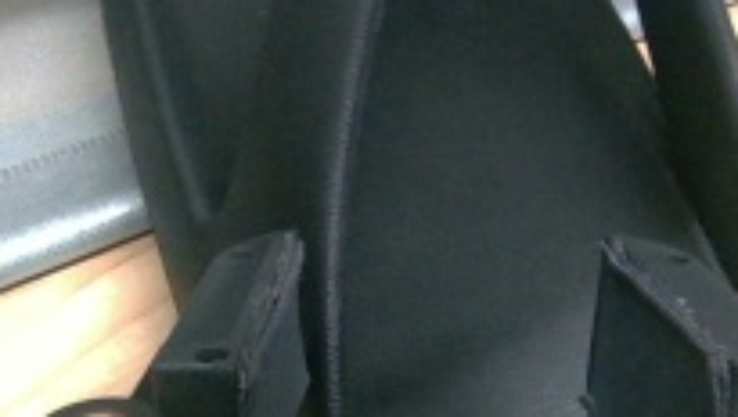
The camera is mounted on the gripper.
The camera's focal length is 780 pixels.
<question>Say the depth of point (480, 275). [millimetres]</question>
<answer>163</answer>
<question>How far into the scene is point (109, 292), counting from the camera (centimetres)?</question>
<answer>16.4</answer>
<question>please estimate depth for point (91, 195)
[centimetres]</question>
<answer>17.2</answer>
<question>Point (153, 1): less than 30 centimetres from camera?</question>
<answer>Yep</answer>
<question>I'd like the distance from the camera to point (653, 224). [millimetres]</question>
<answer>175</answer>
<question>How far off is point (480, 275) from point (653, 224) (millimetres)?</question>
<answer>44</answer>
